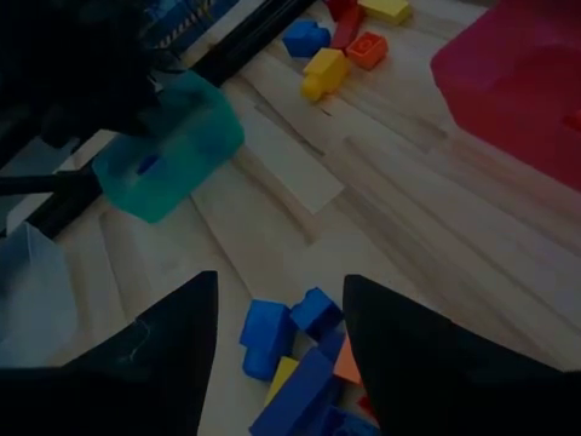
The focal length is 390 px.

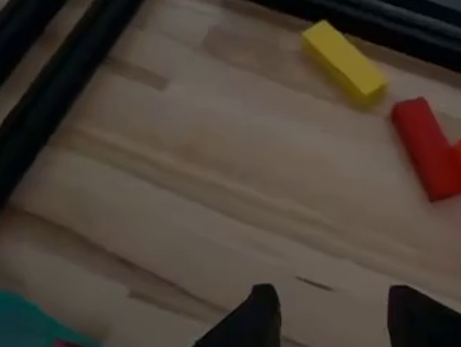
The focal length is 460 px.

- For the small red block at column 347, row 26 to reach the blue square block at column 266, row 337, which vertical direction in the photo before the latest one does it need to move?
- Down
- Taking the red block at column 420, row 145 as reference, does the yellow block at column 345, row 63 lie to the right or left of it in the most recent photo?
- Left
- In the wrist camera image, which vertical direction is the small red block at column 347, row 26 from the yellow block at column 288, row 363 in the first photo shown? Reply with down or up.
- Up
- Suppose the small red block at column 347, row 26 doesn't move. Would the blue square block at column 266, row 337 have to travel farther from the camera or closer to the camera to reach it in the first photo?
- Farther
